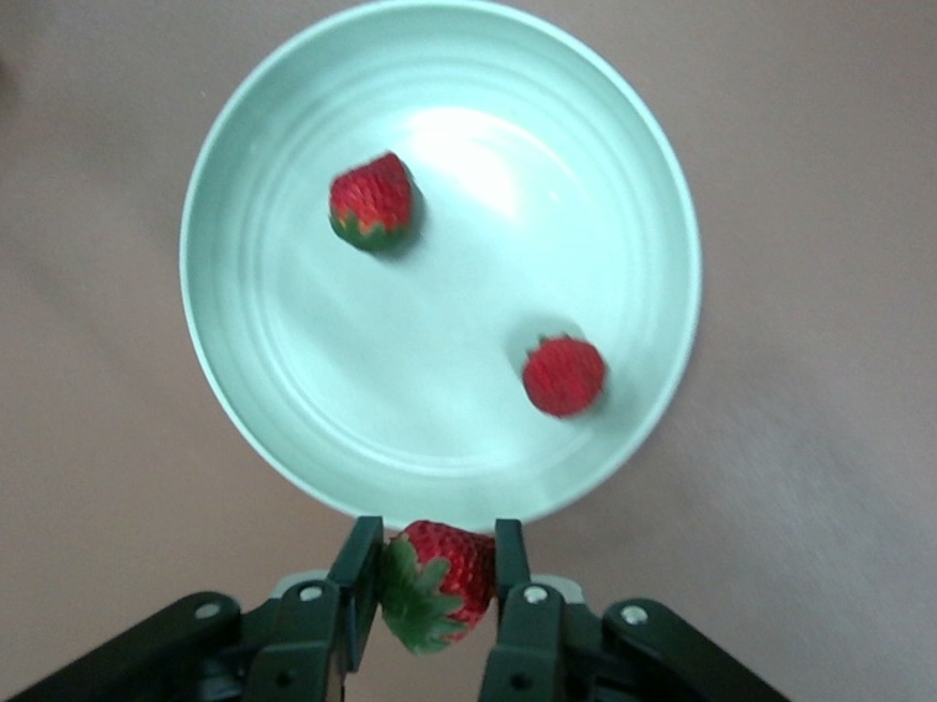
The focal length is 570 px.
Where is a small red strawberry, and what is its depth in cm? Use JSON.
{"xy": [564, 373], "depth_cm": 20.7}
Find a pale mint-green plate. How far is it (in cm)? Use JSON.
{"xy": [366, 369], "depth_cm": 24.5}
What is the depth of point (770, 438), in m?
0.23
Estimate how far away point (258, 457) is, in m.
0.27
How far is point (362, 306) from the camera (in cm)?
24.1
